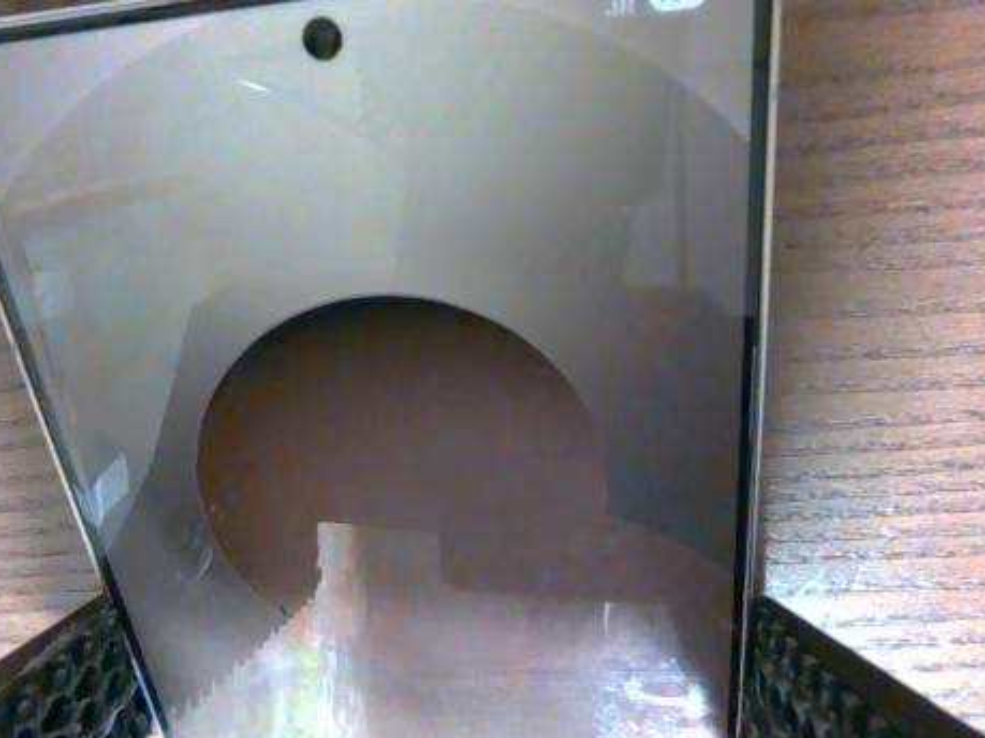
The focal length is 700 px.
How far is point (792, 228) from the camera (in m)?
0.07
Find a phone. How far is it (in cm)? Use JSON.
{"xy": [372, 232], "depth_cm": 7.1}
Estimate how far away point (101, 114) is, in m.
0.07
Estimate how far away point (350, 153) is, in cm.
6.9
